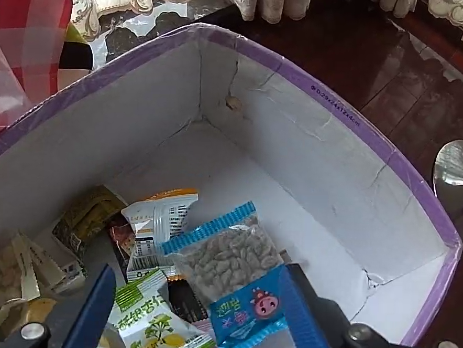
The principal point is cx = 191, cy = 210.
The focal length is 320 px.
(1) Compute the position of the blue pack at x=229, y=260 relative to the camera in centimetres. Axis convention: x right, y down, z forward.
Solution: (2.2, 5.4, 22.4)
